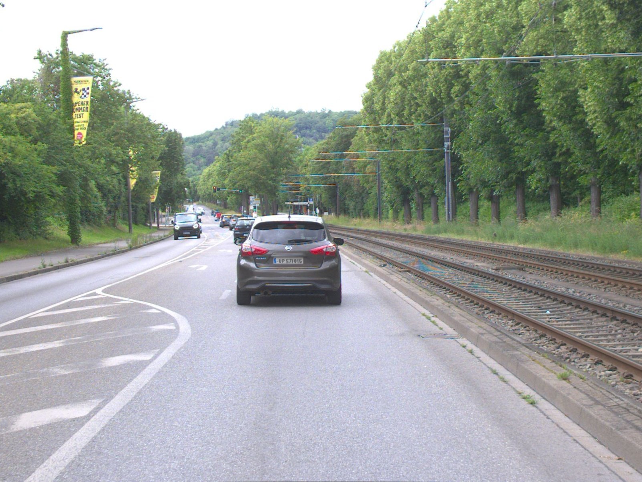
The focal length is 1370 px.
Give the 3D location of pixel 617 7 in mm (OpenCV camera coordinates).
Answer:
(9594, -7482, 44435)

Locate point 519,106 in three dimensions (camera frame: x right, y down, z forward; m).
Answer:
(9.46, -6.37, 65.44)

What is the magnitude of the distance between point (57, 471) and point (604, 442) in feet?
12.1

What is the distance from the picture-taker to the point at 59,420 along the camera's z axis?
10.3m

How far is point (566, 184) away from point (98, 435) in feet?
191

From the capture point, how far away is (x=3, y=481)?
26.2 feet

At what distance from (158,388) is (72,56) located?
6046 centimetres

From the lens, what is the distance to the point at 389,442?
935 cm

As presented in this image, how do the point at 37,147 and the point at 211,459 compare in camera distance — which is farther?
the point at 37,147

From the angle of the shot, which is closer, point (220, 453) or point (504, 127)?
point (220, 453)

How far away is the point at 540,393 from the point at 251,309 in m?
10.5

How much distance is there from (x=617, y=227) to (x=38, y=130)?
2651cm

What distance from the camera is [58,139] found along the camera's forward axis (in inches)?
2493

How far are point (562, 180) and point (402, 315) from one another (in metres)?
47.1

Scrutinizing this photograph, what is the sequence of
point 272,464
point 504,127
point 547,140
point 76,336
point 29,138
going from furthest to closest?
point 504,127 → point 547,140 → point 29,138 → point 76,336 → point 272,464

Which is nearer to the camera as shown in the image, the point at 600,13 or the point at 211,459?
the point at 211,459

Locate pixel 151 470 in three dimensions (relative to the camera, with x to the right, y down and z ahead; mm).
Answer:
(-1034, 1391, 8400)

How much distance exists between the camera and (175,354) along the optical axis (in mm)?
15205

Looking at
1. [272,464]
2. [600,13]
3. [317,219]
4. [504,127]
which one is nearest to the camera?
[272,464]

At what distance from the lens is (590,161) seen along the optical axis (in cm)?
5861

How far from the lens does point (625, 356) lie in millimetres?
15841

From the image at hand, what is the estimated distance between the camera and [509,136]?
74107 millimetres

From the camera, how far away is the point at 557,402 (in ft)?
36.9
